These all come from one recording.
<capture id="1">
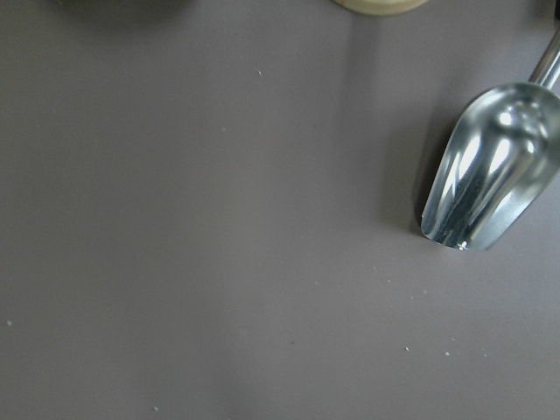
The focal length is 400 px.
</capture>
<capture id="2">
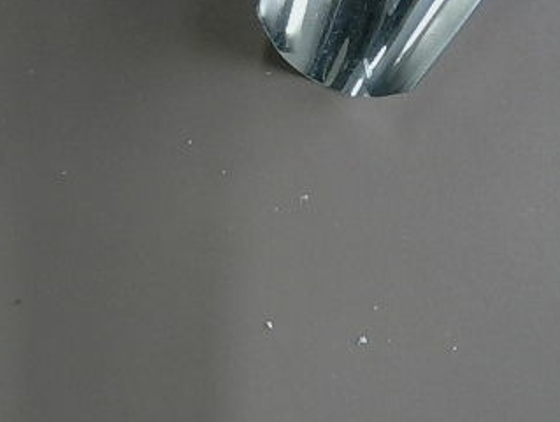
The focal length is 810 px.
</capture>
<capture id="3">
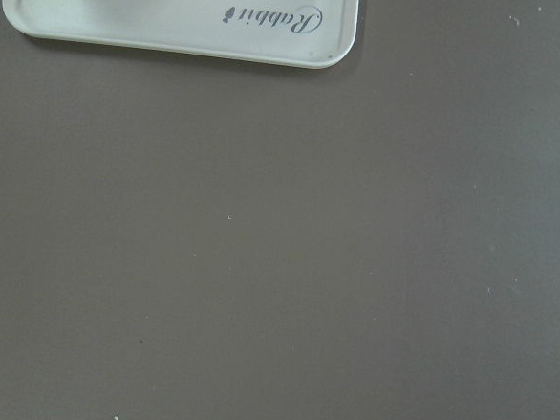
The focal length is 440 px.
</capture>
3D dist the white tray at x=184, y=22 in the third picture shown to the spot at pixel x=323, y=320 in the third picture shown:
283 mm
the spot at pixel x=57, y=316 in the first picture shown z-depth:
338 mm
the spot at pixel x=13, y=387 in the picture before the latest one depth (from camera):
354 mm
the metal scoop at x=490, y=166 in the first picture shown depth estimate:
328 mm
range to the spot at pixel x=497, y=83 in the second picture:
329 mm
